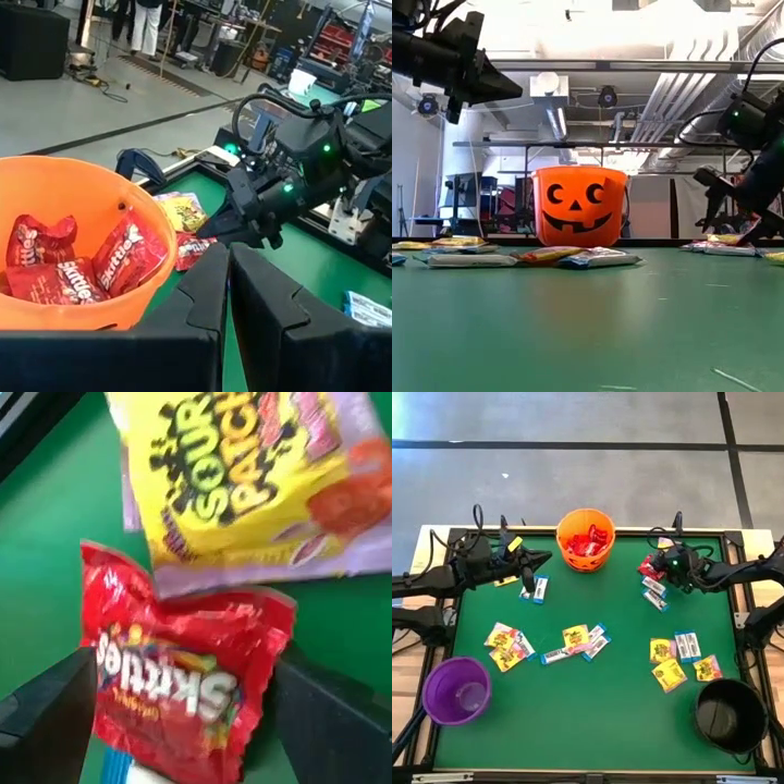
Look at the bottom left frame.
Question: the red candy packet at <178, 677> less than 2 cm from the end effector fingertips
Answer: yep

